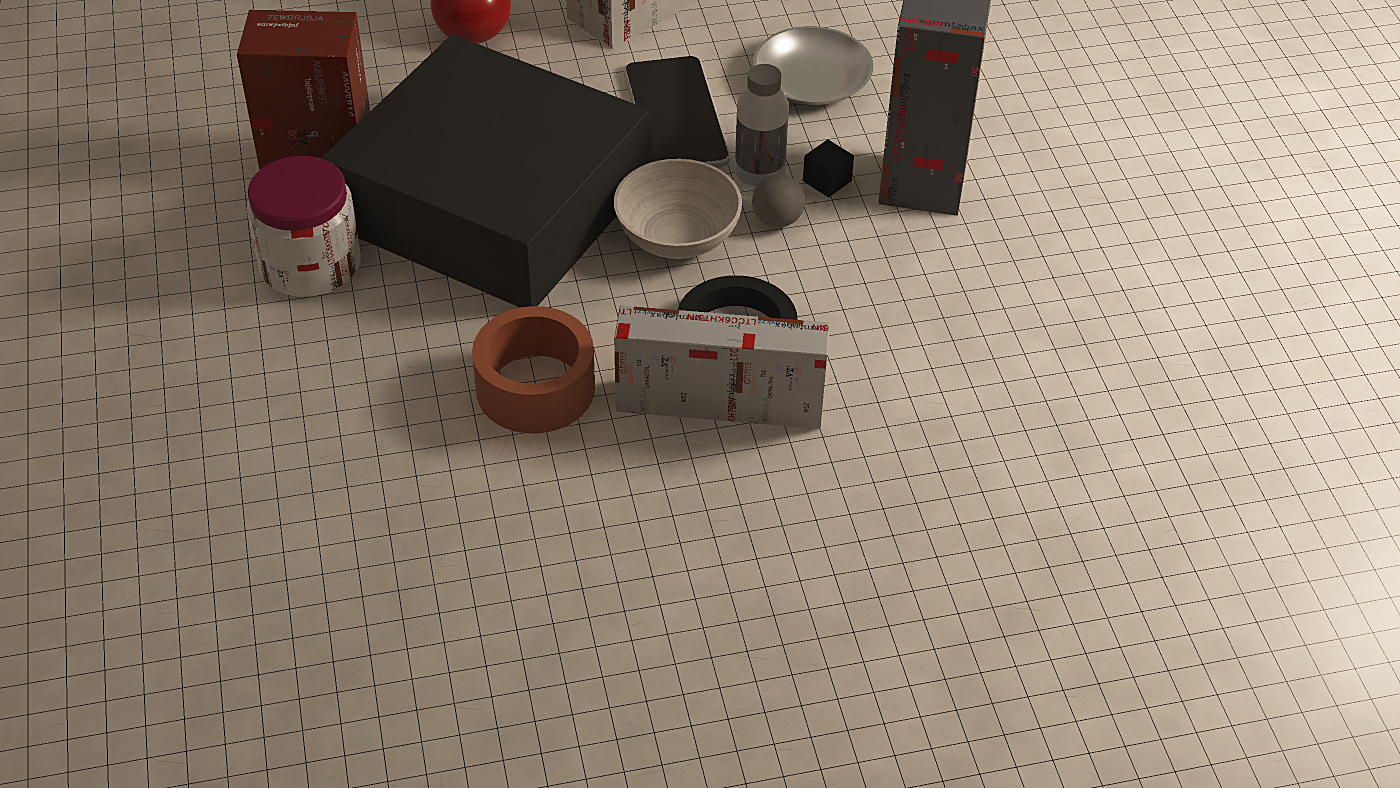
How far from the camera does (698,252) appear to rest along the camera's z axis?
175.8cm

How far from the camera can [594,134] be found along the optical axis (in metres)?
1.777

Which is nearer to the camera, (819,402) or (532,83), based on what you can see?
(819,402)

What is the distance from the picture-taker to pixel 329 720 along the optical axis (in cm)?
146.2

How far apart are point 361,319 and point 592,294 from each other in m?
0.202

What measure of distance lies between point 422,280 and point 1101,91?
0.694 meters

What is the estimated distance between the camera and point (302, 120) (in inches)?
70.13

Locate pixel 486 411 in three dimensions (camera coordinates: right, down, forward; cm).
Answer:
(-17.7, 1.5, 165.7)

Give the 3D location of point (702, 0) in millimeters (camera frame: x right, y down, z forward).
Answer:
(3, -402, 2044)

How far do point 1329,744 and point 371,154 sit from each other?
930 millimetres

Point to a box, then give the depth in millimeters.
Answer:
(932, 103), 1743 millimeters

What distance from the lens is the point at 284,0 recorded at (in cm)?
203.4

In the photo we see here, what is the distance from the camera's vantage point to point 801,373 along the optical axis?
1.609 meters

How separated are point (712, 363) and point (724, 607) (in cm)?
20.3

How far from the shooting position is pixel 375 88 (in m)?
1.943

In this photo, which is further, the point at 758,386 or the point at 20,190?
the point at 20,190

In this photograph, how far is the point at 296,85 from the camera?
1.752 meters

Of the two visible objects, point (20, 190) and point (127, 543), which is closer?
point (127, 543)
